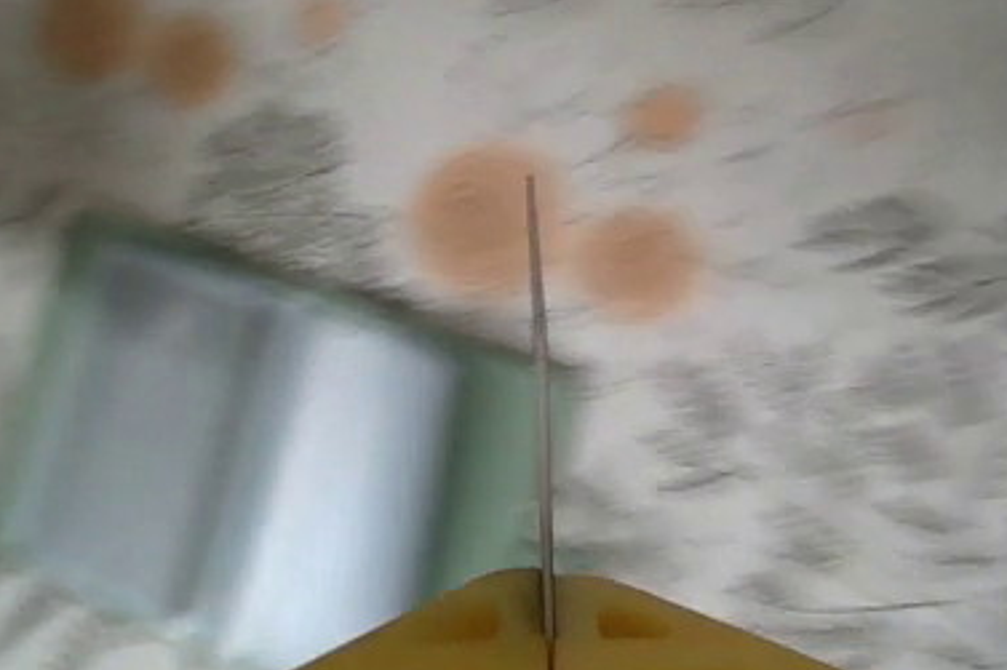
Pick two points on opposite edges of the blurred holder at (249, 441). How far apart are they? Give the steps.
Real size: about 10.2 cm
Edges: (217, 656), (336, 296)
Size in pixels = sqrt((336 - 217)^2 + (656 - 296)^2) = 379 px
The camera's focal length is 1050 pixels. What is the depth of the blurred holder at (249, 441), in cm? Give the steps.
Depth = focal length * real size / size in pixels = 1050 * 10.2 / 379 = 28.3 cm
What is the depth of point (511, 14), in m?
0.281
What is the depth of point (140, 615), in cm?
28.8
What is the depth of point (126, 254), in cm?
30.5
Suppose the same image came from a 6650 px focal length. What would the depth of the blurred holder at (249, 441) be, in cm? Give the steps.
Depth = focal length * real size / size in pixels = 6650 * 10.2 / 379 = 179.0 cm
